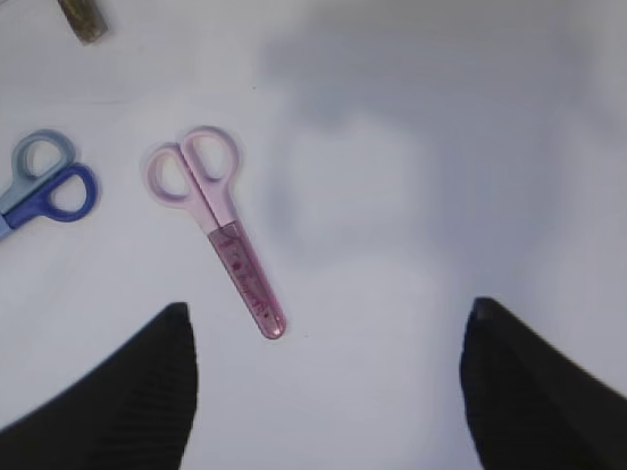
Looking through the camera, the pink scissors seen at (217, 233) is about thirty-one centimetres away.
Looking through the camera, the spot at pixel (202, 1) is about thirty centimetres away.
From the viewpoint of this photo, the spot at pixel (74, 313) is thirty-four centimetres away.
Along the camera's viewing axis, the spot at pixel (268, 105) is thirty centimetres out.
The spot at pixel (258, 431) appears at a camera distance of thirty-three centimetres.
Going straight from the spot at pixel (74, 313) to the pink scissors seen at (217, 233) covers ten centimetres.
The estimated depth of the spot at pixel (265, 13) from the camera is twenty-nine centimetres.
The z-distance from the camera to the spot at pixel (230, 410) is thirty-three centimetres.
